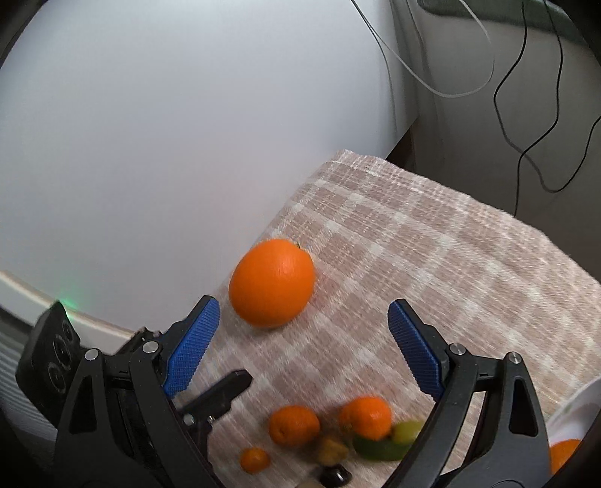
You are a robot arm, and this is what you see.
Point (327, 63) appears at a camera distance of 0.22 m.
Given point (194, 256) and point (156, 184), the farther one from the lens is point (194, 256).
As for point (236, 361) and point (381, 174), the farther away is point (381, 174).
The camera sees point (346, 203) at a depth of 0.23 m.
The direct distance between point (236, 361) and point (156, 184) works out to 0.18 m.
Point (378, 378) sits 0.14 m from the camera.
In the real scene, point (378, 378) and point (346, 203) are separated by 0.16 m, point to point.
